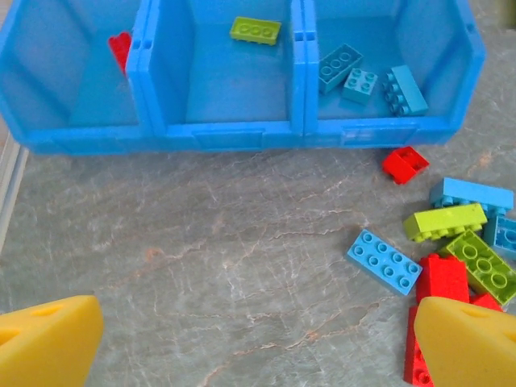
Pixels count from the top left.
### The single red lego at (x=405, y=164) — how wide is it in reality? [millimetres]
Around 33 millimetres across.

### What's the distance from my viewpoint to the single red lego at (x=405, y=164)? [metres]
It's 0.317 metres away.

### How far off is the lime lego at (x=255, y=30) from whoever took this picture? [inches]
It's about 17.0 inches away.

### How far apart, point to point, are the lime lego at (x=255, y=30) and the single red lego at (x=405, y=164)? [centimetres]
roughly 27.0 centimetres

